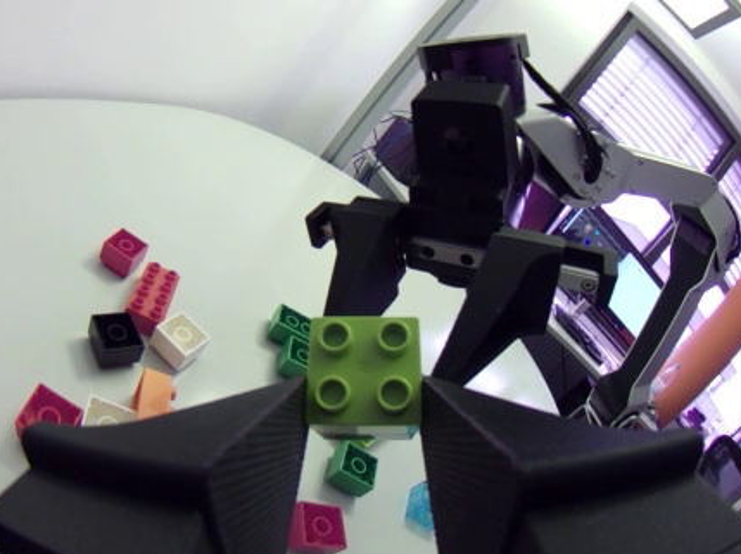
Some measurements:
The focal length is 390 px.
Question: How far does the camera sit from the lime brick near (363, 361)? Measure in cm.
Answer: roughly 10.8 cm

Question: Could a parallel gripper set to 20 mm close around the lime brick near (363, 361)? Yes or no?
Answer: no

